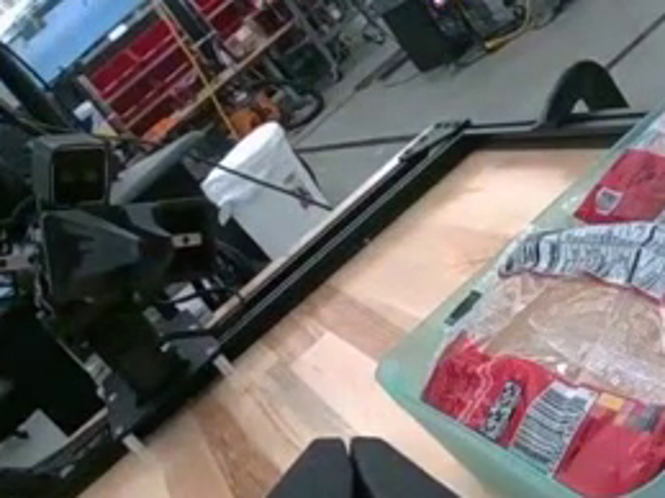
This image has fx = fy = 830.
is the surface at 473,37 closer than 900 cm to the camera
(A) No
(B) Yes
(B)
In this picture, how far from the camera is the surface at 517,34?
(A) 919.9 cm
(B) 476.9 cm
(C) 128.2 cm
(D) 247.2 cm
(B)
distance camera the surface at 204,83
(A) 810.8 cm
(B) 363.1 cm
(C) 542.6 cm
(C)
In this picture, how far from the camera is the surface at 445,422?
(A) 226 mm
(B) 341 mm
(B)
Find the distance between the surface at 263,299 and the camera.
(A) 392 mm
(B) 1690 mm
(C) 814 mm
(C)
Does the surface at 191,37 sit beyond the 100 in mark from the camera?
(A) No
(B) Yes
(B)
